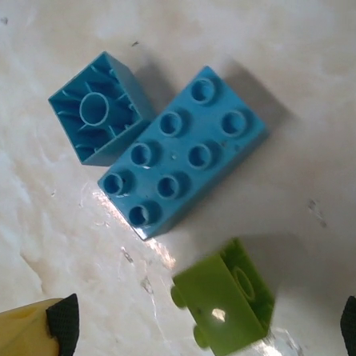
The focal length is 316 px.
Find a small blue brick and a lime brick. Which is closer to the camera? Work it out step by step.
Small blue brick: pixel (99, 108), depth ~ 12.7 cm
Lime brick: pixel (223, 308), depth ~ 10.1 cm
Depths: 10.1 < 12.7
Closer to the camera: lime brick
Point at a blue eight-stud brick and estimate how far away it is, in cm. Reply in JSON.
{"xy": [183, 152], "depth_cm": 11.6}
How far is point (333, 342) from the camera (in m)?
0.122
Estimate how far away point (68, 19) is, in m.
0.150
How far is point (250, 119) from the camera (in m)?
0.109
